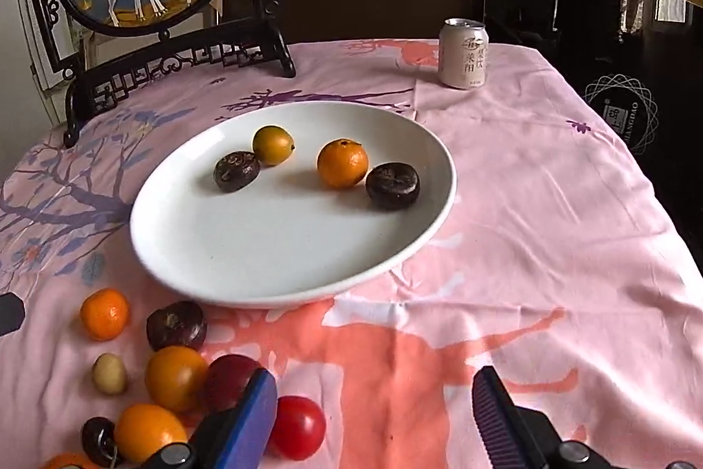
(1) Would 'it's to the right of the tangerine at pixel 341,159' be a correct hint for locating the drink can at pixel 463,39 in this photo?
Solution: Yes.
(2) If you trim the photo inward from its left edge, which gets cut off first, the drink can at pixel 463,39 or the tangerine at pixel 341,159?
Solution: The tangerine.
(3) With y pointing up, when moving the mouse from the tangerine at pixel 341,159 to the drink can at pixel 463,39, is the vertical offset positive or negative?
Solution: Positive.
